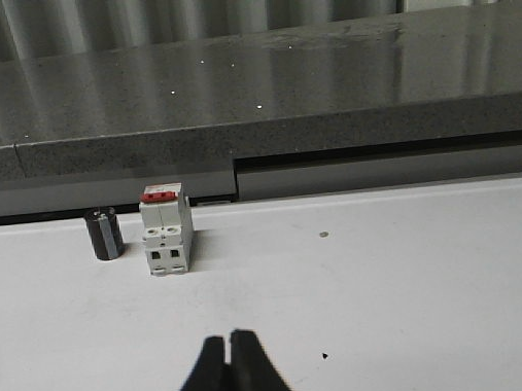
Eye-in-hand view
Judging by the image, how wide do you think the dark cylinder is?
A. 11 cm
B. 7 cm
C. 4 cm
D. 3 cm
D
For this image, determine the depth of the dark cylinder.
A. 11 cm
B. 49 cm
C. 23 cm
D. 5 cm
B
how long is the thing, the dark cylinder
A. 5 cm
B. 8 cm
A
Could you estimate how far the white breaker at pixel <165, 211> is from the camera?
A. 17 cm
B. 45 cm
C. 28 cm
B
